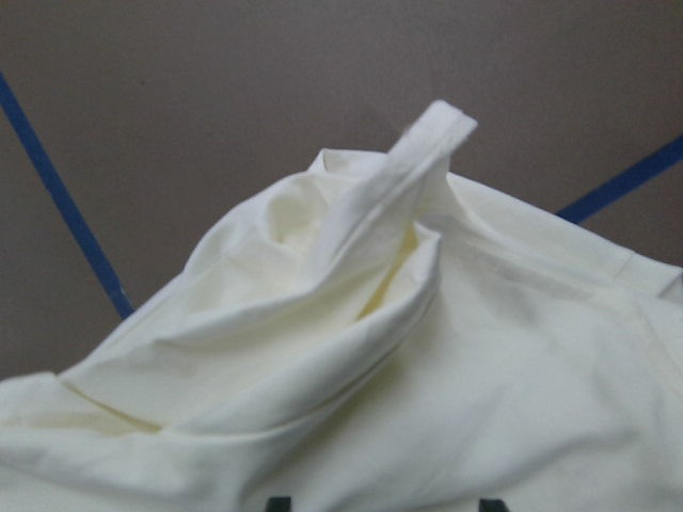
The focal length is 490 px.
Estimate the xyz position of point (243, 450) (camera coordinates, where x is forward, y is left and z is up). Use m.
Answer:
(0.200, 0.040, -0.080)

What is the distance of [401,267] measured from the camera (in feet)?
0.669

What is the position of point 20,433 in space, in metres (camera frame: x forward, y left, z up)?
(0.236, 0.155, -0.086)

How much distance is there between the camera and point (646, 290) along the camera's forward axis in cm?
21.8

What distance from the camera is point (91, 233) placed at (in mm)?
276

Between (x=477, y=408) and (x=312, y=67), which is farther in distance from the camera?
(x=312, y=67)

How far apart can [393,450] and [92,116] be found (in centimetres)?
24.0

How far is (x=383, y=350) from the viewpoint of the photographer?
0.667 feet

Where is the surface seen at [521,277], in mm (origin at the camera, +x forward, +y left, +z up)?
(222, -80, -11)

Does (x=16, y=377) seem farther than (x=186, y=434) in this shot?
Yes

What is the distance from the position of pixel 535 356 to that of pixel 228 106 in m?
0.199

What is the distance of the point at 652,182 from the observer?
0.233m

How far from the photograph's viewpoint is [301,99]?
0.860 ft

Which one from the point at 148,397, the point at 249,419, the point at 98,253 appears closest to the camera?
the point at 249,419

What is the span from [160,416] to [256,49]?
193 millimetres

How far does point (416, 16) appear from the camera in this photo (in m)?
0.256

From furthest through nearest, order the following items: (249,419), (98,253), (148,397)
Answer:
(98,253)
(148,397)
(249,419)

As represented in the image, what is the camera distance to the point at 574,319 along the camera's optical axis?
0.213 m

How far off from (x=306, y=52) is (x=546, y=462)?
0.738 feet

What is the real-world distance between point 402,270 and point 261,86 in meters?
0.134

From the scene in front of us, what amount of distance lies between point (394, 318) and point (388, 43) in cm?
14.9

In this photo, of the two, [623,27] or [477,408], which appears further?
[623,27]

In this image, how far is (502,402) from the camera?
20.1 centimetres
